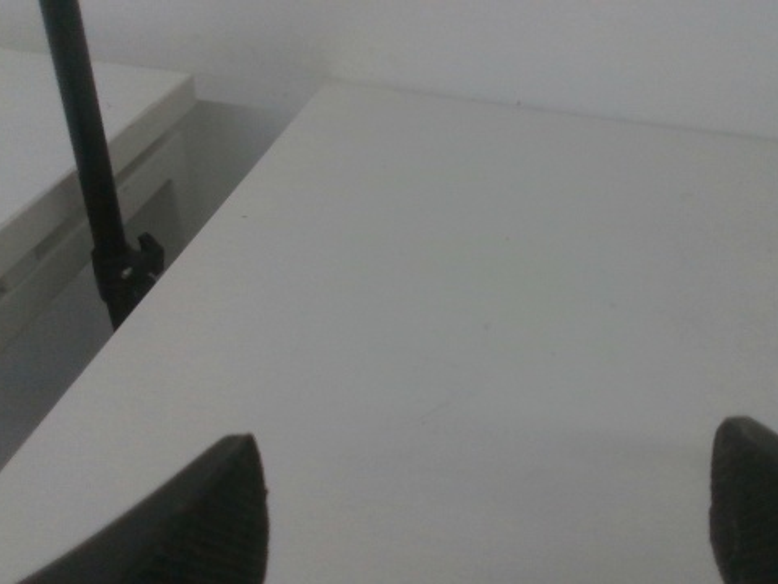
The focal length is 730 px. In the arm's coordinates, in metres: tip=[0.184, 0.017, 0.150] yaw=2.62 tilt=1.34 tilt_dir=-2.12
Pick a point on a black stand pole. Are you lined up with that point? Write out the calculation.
Black stand pole: at (98, 179)
Spot straight below the gripper: below the picture
Gap right in the picture ≈ -0.204 m
Gap up in the picture ≈ 0.307 m
Picture right, in the arm's axes = (cos(yaw), sin(yaw)) = (cos(2.62), sin(2.62)) = (-0.867, 0.498)
Picture up, in the arm's axes = (-sin(yaw), cos(yaw)) = (-0.498, -0.867)
Move = gap right × picture right + gap up × picture up = -0.204 × (-0.867, 0.498) + 0.307 × (-0.498, -0.867) = (0.024, -0.368) m
Goal = tip + move = (0.184, 0.017) + (0.024, -0.368) = (0.208, -0.351) m
Distance to move = √(0.024² + (-0.368)²) = 0.369 m
Lined up (within 0.02 m)? 0.369 ≥ 0.02, so no
